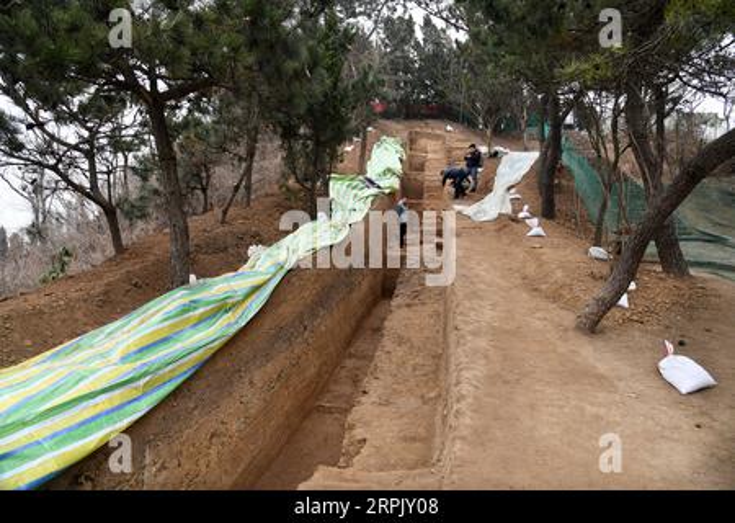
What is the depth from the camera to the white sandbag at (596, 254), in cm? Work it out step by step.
Opposite edges: (587, 251), (609, 255)
Real span across the line of sight: about 32.9 cm
Span in pixels = sqrt((609 - 587)^2 + (255 - 251)^2) = 22 px
Focal length: about 570 px
Depth = focal length * real span / span in pixels = 570 * 32.9 / 22 = 852.4 cm
